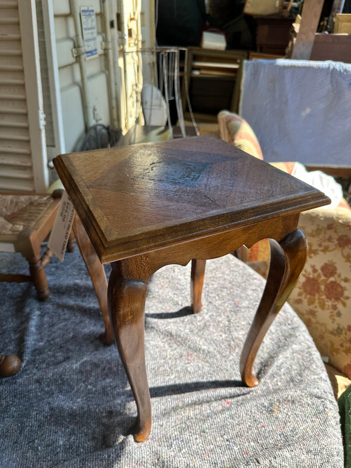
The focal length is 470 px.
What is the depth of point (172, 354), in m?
1.024
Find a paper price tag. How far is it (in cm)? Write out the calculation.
Pixel: (61, 227)
Endpoints: (56, 256), (66, 192)
Size in the image = sqrt((66 - 56)**2 + (256 - 192)**2) = 65 px
Physical size ~ 11.7 cm
Distance = focal length * physical size / size in the image = 470 * 11.7 / 65 = 84.6 cm
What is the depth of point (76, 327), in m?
1.081
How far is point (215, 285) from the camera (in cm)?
123.9
